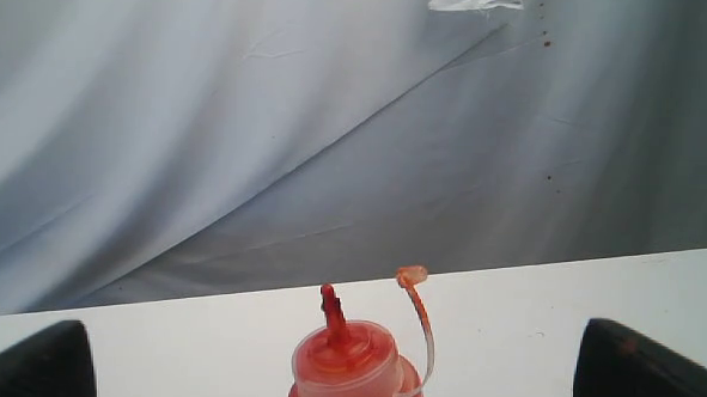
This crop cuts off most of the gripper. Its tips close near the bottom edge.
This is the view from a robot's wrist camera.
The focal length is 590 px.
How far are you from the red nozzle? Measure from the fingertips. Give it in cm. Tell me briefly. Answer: My estimate: 16.8 centimeters.
